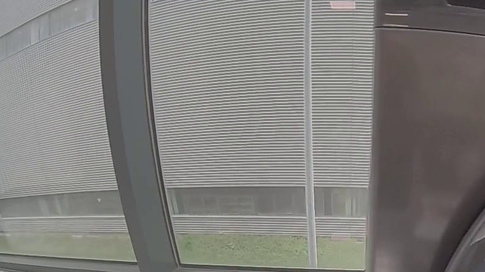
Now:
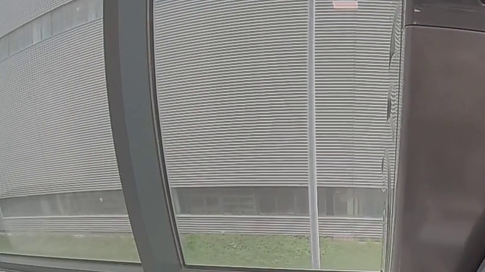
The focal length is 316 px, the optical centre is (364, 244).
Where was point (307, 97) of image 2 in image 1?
[304, 97]
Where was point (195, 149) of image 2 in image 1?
[193, 150]
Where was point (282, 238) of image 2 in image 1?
[277, 238]
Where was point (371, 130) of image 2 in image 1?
[366, 130]
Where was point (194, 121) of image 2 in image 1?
[193, 122]
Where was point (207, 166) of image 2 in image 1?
[204, 166]
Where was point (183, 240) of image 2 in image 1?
[179, 240]
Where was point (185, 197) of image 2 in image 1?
[183, 197]
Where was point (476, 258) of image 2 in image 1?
[453, 253]
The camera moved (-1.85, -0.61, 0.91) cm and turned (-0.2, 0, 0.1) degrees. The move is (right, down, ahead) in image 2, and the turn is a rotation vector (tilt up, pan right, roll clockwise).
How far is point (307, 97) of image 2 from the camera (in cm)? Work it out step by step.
In image 1: (304, 97)
Lens distortion: too large to triangulate
Depth by eye ≈ 90.3 cm
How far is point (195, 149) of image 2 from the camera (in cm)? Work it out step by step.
In image 1: (193, 150)
Lens distortion: too large to triangulate
Depth by eye ≈ 97.4 cm
